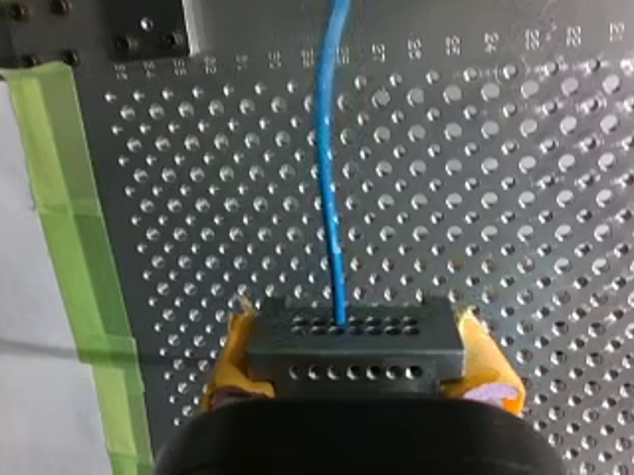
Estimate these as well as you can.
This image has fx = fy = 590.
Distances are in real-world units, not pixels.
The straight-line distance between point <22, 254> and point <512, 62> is 14.1 in.
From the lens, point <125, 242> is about 16.4 in away.
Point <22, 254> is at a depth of 17.6 in.
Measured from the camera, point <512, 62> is 12.2 in away.
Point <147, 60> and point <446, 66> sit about 6.9 in from each other.
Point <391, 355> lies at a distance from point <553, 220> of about 9.9 in.
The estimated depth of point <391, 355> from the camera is 4.4 in.
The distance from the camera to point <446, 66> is 12.6 in.
